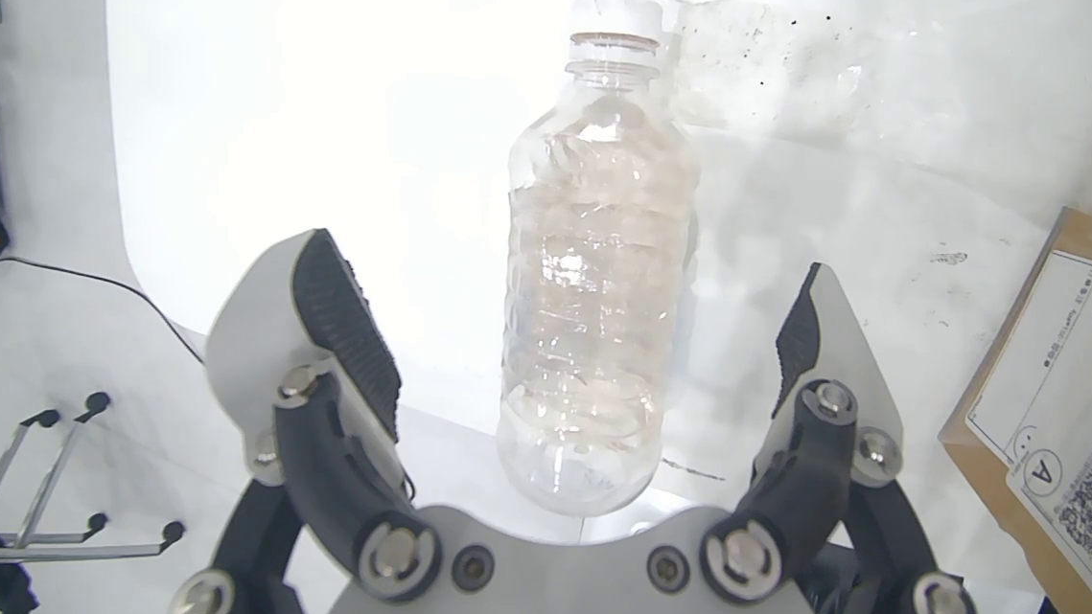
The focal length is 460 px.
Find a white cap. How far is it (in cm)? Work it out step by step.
Position in the image: (615, 11)
Edge pixels: (572, 9), (661, 18)
Apparent span = √((661 − 572)² + (18 − 9)²) = 89 px
Physical span ≈ 2.8 cm
Depth = focal length × physical span ÷ apparent span = 460 × 2.8 ÷ 89 = 14.5 cm
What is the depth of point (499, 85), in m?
0.194
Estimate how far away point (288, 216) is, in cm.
23.8
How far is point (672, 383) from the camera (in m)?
0.213
